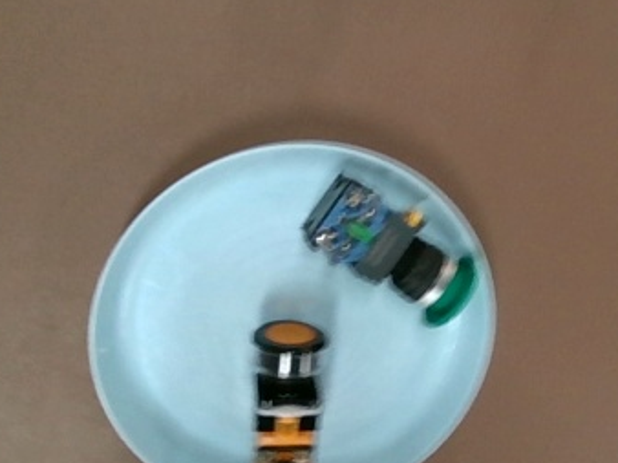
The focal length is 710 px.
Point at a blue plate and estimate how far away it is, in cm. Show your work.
Position in the image: (214, 264)
Edge pixels: (90, 327), (494, 327)
Size in pixels = 494 - 90 = 404 px
Physical size ≈ 18.6 cm
Depth = focal length * physical size / size in pixels = 710 * 18.6 / 404 = 32.7 cm
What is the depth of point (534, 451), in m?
0.41
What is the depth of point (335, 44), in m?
0.32
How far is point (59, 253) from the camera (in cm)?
31.2
